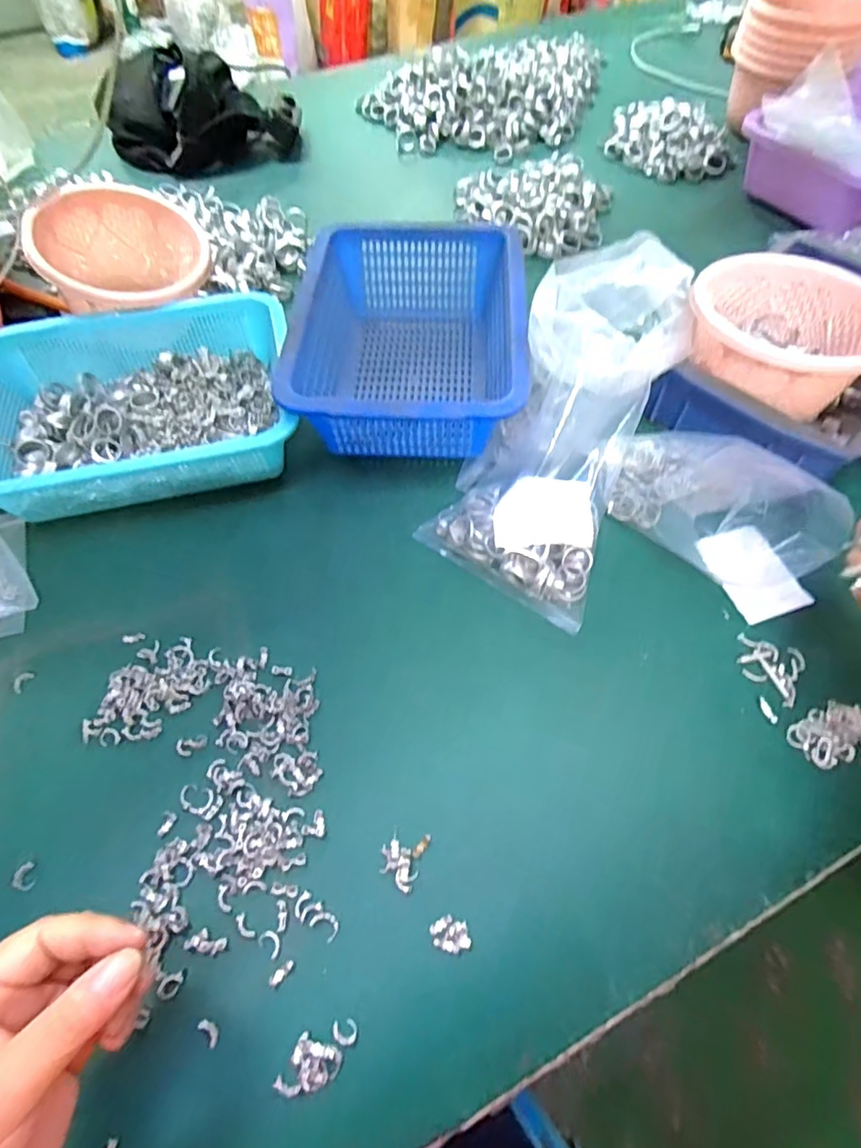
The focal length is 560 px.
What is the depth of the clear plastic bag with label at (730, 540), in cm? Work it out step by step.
Endpoints: (613, 451), (815, 570)
Actual span ≈ 17.7 cm
Span in the image = √((815 − 613)² + (570 − 451)²) = 234 px
Distance = focal length × actual span / span in the image = 560 × 17.7 / 234 = 42.4 cm
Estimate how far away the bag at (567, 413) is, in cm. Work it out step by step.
Endpoints: (664, 245), (494, 585)
Actual span ≈ 28.9 cm
Span in the image = √((664 − 494)² + (585 − 245)²) = 380 px
Distance = focal length × actual span / span in the image = 560 × 28.9 / 380 = 42.6 cm
